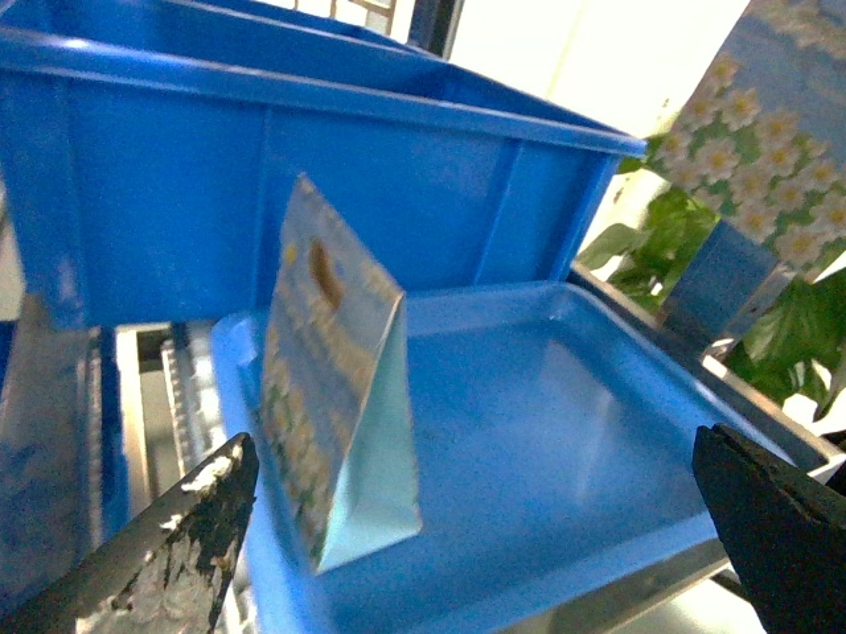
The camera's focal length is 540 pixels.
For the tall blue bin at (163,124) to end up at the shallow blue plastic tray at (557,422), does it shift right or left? Right
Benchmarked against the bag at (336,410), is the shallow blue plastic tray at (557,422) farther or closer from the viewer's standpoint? Farther
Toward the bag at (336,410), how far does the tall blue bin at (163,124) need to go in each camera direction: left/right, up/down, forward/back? Right by 10.8 cm; down by 14.8 cm; back by 6.4 cm
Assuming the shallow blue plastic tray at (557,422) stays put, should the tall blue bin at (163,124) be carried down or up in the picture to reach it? Down
